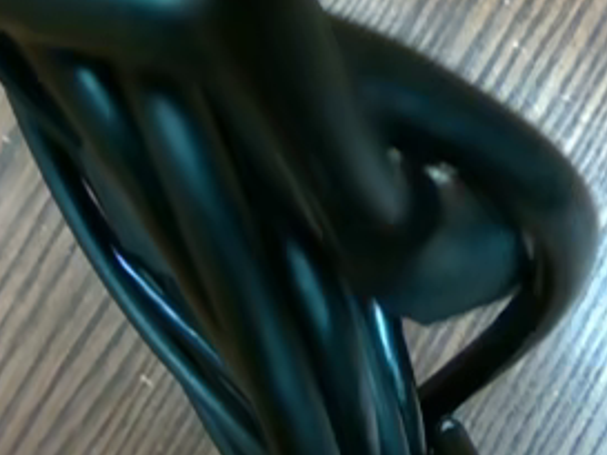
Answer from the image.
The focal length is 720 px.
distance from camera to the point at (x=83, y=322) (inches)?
6.2 in
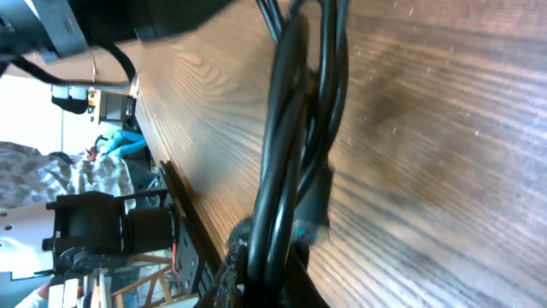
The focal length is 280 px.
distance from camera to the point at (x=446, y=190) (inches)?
5.6 in
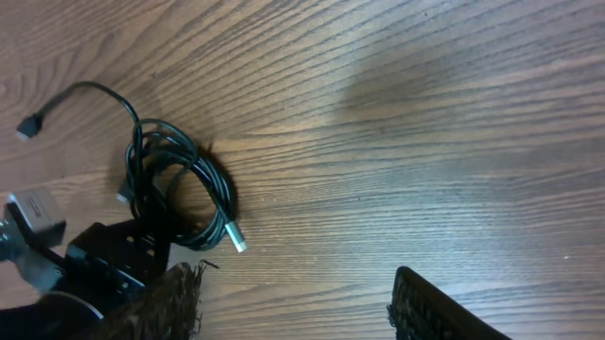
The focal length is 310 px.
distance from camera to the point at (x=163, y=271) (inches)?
10.3 in
